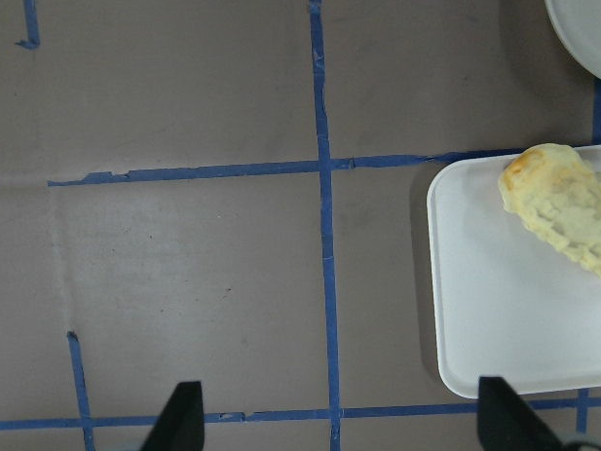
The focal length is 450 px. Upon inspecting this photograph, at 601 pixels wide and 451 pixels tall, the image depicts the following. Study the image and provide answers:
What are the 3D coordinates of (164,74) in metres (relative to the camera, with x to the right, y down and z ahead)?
(-0.118, -0.131, 0.390)

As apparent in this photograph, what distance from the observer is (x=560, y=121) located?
0.384 m

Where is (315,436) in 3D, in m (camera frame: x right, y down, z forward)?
(0.014, 0.208, 0.443)

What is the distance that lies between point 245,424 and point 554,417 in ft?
0.984

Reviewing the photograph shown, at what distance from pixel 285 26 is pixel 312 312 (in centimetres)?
25.4

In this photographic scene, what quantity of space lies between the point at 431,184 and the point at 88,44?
1.052 feet

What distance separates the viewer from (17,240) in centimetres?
42.0

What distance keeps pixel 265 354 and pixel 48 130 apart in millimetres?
283

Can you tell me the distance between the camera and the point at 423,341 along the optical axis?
1.385 feet

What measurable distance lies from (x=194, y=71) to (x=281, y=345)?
26.0 centimetres

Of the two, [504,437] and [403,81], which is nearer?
[504,437]

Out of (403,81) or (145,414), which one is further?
(145,414)

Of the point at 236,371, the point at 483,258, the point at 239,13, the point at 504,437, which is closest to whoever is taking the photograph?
the point at 504,437

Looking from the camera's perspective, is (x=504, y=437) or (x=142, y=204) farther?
(x=142, y=204)

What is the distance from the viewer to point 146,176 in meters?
0.406

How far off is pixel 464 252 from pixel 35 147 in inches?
15.59

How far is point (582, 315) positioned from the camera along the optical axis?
1.345 ft

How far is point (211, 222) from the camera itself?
411 millimetres

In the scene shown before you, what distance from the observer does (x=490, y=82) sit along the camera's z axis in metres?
0.381

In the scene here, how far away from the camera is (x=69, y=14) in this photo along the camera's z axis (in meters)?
0.385

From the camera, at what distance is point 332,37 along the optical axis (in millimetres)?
380

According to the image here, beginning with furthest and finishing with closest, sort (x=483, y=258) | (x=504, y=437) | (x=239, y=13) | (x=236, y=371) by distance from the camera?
1. (x=236, y=371)
2. (x=483, y=258)
3. (x=239, y=13)
4. (x=504, y=437)

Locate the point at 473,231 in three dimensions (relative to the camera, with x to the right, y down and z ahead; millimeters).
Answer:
(155, 5, 401)
